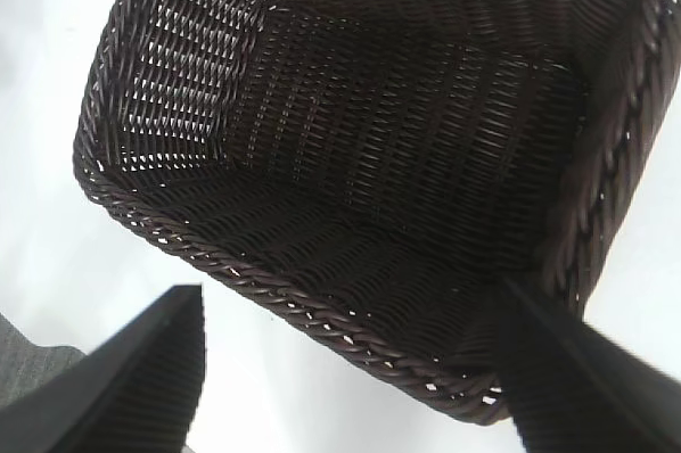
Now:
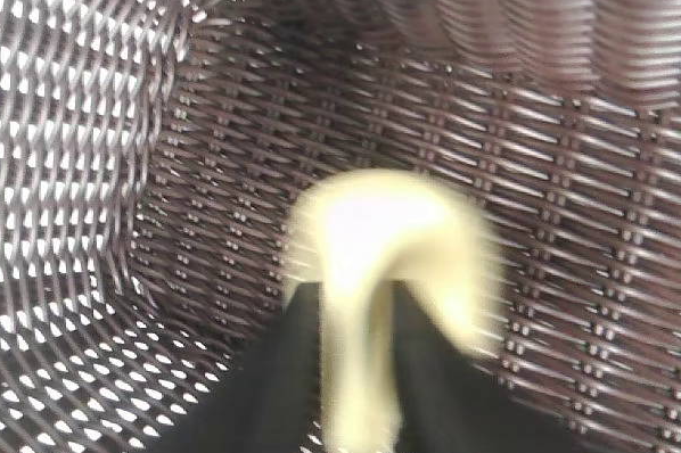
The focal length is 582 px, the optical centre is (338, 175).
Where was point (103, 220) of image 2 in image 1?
[211, 116]
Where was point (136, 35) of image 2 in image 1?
[238, 14]
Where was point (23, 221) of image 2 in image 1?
[173, 107]
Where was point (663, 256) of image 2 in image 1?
[500, 128]
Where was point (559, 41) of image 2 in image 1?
[440, 10]
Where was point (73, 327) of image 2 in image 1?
[192, 168]
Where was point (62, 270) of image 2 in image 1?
[188, 138]
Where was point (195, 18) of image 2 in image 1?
[270, 8]
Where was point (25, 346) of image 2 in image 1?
[169, 169]
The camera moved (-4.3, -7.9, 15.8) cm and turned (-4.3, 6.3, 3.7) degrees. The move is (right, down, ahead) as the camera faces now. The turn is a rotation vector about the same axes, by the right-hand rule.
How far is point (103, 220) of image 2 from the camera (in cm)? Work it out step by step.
In image 1: (211, 116)
Lens distortion: small
Without the rotation = (211, 116) rotated by (4.3, -6.3, -3.7) degrees = (135, 80)
Disparity in y = 80 - 220 = -140 px
Pixels from centre = 80 - 175 = -95 px
Depth = (focal length * move down - pixels from centre * move ahead) / disparity = (582 * (-7.9) - (-95) * 15.8) / (-140) = (-4597.8 - (-1501)) / (-140) = -3096.8 / (-140) = 22.1 cm
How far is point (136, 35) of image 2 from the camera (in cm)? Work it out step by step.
In image 1: (238, 14)
Lens distortion: small
Without the rotation = (238, 14) rotated by (4.3, -6.3, -3.7) degrees = (155, -30)
Disparity in y = -30 - 35 = -65 px
Pixels from centre = -30 - 175 = -205 px
Depth = (focal length * move down - pixels from centre * move ahead) / disparity = (582 * (-7.9) - (-205) * 15.8) / (-65) = (-4597.8 - (-3239)) / (-65) = -1358.8 / (-65) = 20.9 cm
